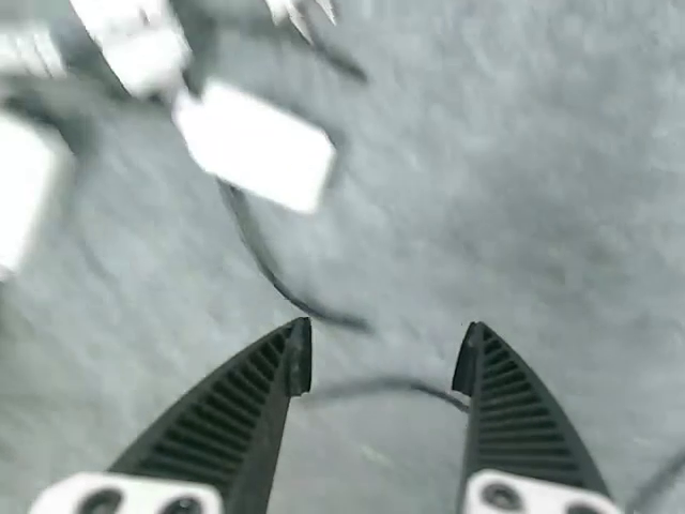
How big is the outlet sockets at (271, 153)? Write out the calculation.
Physical size ≈ 6.8 cm
Opposite edges: (175, 108), (327, 179)
Size in pixels = √((327 − 175)² + (179 − 108)²) = 168 px
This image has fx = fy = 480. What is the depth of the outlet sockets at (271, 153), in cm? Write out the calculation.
Depth = focal length × physical size ÷ size in pixels = 480 × 6.8 ÷ 168 = 19.4 cm
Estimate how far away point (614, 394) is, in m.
0.246
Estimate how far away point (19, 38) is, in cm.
18.8
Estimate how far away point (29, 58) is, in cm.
19.0
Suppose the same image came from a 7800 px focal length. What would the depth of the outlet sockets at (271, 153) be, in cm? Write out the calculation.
Depth = focal length × physical size ÷ size in pixels = 7800 × 6.8 ÷ 168 = 315.7 cm
